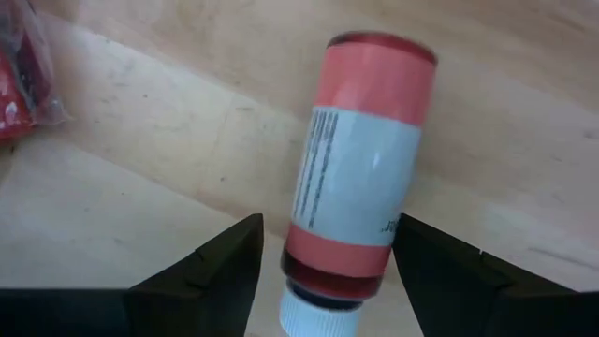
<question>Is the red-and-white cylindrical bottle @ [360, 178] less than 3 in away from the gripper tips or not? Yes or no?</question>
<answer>yes</answer>
